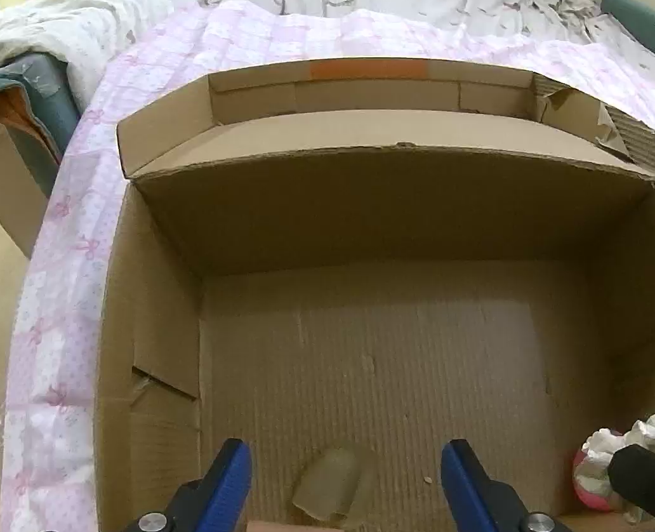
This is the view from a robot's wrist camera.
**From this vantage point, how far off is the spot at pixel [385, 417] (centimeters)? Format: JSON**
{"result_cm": 20.2}

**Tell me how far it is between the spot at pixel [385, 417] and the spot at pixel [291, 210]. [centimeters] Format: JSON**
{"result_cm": 12.2}

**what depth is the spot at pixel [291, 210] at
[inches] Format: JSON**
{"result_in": 7.6}

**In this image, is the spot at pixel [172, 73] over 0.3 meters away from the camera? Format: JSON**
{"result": true}

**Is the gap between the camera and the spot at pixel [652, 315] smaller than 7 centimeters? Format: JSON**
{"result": false}

